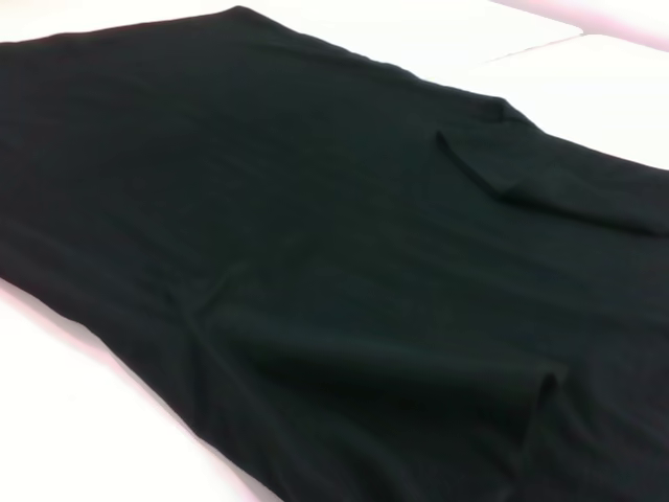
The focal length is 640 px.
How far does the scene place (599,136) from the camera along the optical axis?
598 mm

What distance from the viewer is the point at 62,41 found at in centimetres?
67.5

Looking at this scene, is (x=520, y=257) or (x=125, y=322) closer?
(x=125, y=322)

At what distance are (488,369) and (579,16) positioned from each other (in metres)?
0.83

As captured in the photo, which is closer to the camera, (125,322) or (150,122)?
(125,322)

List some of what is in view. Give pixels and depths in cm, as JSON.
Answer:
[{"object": "shirt", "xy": [315, 252], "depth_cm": 39.5}]

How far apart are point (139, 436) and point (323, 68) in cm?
49.3

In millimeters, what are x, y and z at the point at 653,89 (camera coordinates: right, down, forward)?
(373, -189, 736)

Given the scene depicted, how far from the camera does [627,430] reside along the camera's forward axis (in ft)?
0.97

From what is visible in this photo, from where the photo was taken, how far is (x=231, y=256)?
1.257 ft

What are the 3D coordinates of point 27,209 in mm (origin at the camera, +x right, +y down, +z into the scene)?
(-190, -29, 407)

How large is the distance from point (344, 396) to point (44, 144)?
1.042 ft

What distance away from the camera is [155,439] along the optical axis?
0.27m

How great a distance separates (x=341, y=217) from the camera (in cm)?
43.4

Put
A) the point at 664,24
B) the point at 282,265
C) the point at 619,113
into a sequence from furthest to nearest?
the point at 664,24
the point at 619,113
the point at 282,265

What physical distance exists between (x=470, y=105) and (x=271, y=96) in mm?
192

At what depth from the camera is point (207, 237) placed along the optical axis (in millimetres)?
397

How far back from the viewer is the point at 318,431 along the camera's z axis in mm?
281
